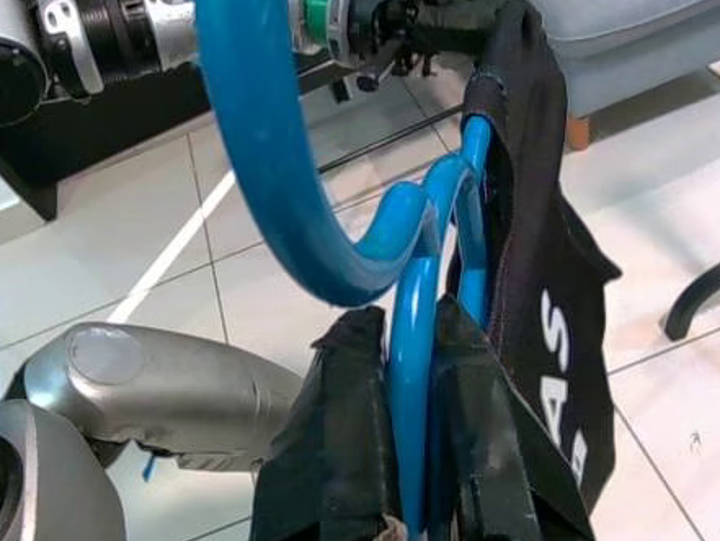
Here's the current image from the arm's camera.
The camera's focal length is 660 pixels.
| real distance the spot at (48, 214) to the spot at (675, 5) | 132.2 centimetres |
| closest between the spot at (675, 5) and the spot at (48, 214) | the spot at (675, 5) |
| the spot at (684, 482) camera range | 83.4 centimetres |
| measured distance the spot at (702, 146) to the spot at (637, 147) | 9.7 centimetres |
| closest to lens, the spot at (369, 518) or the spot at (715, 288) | the spot at (369, 518) |
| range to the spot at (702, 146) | 106.5 centimetres |
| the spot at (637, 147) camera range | 109.4 centimetres |
